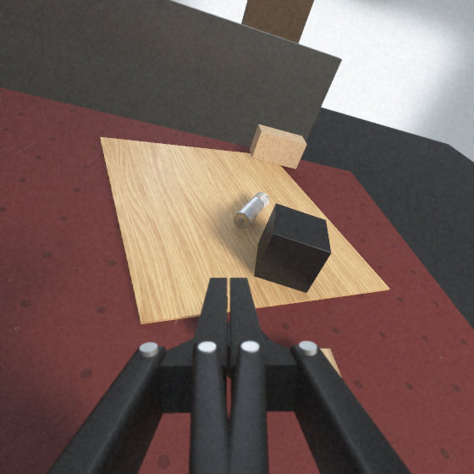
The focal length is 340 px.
Query: Give me the range from the camera to the cube at pixel (292, 248). (in centimeters)
Result: 32.3 centimeters
Query: What advance is still needed to bring the fingertips level with the battery? (in centimeters)
Result: 26.5 centimeters
Query: can u tell if the cube at pixel (292, 248) is left or right of gripper
Result: Right
Query: fingers to the point at (168, 460) how far
(in centimeters)
Result: 12.8 centimeters
Query: What lateral offset do the fingertips have to make up to be aligned with the battery? (in centimeters)
Result: 2.7 centimeters right
Query: remaining TCP advance to the point at (336, 211)? (in centimeters)
Result: 38.0 centimeters
Query: How far does the hand have to reach forward to get level with the point at (30, 263)? (in centimeters)
Result: 13.5 centimeters
